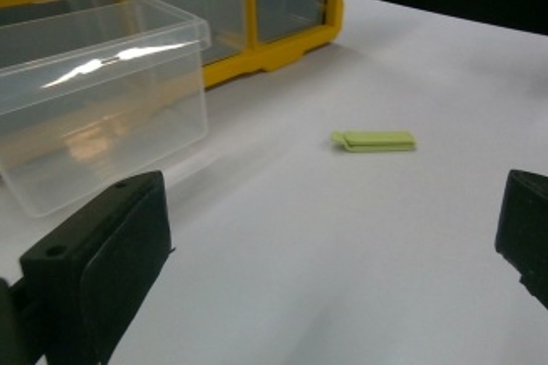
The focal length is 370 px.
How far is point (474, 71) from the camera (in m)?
0.407
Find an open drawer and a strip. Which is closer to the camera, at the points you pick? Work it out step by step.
Open drawer: pixel (71, 105), depth ≈ 17.9 cm
Strip: pixel (375, 140), depth ≈ 28.0 cm
Compare the depths: 17.9 < 28.0
Answer: open drawer
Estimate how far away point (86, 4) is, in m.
0.244
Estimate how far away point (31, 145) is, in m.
0.175
